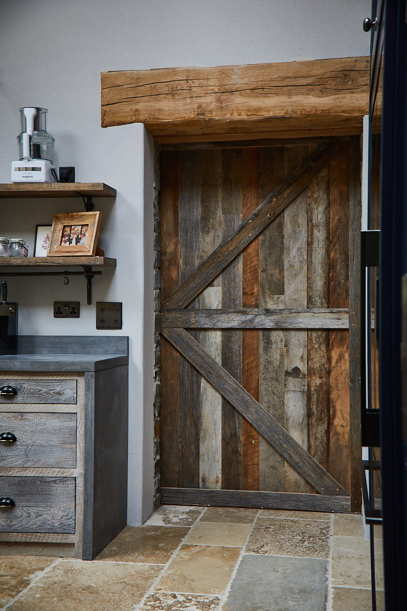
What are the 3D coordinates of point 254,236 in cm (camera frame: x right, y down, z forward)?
(29, -39, 308)

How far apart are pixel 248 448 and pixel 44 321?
1.32 metres

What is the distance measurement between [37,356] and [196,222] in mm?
1143

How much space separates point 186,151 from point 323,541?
2.16 metres

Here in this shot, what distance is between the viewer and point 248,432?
10.1 feet

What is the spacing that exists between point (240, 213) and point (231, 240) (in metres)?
0.16

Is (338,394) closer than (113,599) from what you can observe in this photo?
No

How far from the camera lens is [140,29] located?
2.85 m

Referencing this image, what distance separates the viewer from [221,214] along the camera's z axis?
10.2 feet

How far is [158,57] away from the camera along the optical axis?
283 cm

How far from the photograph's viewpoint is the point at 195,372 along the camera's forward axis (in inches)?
124

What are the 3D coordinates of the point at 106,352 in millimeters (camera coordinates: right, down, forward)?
(-504, 245, 2848)

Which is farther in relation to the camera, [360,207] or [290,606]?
[360,207]

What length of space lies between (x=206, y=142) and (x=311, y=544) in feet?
7.00

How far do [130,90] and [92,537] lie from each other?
7.05 feet

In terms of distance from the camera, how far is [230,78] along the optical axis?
2754 millimetres

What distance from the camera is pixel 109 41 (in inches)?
113

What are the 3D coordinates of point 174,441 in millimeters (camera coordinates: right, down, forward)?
(-165, 780, 3148)

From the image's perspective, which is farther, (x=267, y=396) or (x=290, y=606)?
(x=267, y=396)

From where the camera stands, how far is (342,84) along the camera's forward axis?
267 cm

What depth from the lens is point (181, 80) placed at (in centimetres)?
279
